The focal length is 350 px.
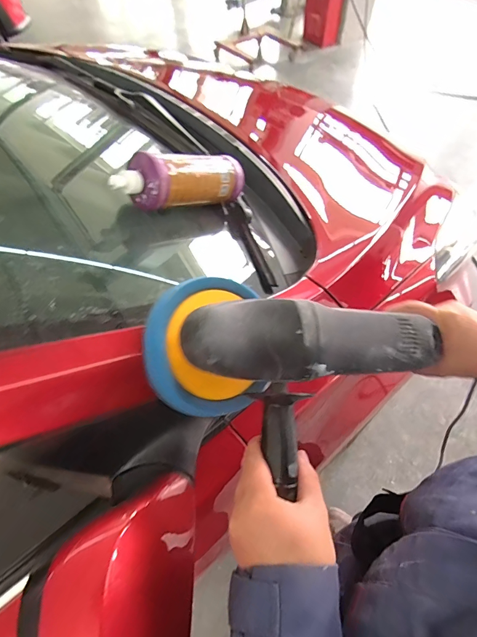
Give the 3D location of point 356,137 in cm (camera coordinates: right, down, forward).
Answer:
(43.7, -67.3, 133.3)

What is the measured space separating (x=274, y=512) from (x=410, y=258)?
1.07 m

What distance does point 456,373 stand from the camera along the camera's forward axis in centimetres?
39.4

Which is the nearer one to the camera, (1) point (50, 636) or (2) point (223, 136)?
(1) point (50, 636)

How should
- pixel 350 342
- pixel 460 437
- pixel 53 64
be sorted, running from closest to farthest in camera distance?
pixel 350 342
pixel 53 64
pixel 460 437

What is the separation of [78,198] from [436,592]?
2.34m

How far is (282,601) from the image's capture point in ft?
0.79

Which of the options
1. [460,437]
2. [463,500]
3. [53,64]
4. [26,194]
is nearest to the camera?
[463,500]

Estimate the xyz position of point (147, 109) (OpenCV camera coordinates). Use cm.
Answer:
(-23.9, -54.6, 93.6)

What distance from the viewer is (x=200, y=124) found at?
91.4 cm

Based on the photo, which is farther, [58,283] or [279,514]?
[58,283]

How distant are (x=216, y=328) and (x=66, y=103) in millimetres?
2039

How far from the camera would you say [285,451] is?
0.30 metres

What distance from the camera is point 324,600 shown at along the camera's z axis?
24.4cm

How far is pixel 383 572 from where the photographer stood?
260mm

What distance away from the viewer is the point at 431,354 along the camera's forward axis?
375mm

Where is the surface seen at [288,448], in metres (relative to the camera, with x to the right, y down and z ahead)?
(0.044, 0.114, 0.309)

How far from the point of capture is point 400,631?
22.1 centimetres

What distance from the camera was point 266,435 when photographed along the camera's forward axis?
312mm

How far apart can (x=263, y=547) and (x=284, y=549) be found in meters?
0.01

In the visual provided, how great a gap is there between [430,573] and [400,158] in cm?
121.2

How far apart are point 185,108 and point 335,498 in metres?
1.29

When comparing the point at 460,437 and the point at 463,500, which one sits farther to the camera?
the point at 460,437
